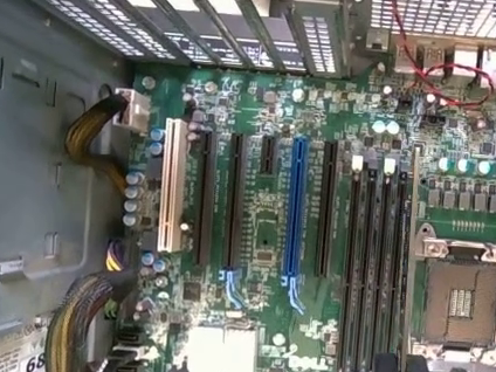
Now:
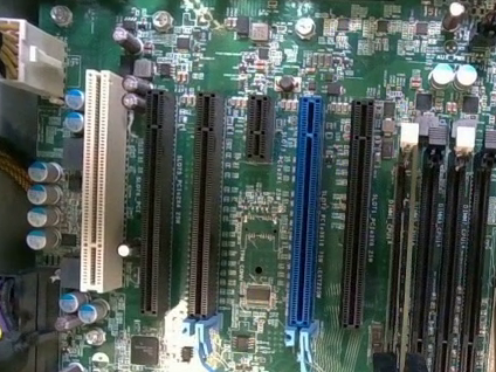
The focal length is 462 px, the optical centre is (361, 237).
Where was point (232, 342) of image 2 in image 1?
[247, 286]
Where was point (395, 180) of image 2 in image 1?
[351, 189]
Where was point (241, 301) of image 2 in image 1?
[254, 260]
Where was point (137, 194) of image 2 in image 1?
[191, 193]
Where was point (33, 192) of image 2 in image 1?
[128, 190]
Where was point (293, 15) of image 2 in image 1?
[290, 87]
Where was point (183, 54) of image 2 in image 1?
[222, 108]
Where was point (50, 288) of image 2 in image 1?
[136, 249]
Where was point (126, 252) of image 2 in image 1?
[186, 227]
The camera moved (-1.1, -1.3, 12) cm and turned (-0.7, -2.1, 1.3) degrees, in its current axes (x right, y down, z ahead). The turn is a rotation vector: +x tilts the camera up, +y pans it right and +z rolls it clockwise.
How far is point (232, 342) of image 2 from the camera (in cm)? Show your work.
In image 1: (247, 286)
Lens distortion: small
Without the rotation = (247, 286) rotated by (0.7, 2.1, -1.3) degrees = (266, 282)
Parallax in y = 282 - 342 = -60 px
Pixels from centre = 282 - 237 = 45 px
Depth = (focal length * move down - pixels from centre * move ahead) / parallax = (462 * (-1.3) - 45 * 12) / (-60) = (-600.6 - 540) / (-60) = -1140.6 / (-60) = 19.0 cm
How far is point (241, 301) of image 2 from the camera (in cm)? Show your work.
In image 1: (254, 260)
Lens distortion: small
Without the rotation = (254, 260) rotated by (0.7, 2.1, -1.3) degrees = (272, 256)
Parallax in y = 256 - 301 = -45 px
Pixels from centre = 256 - 237 = 19 px
Depth = (focal length * move down - pixels from centre * move ahead) / parallax = (462 * (-1.3) - 19 * 12) / (-45) = (-600.6 - 228) / (-45) = -828.6 / (-45) = 18.4 cm
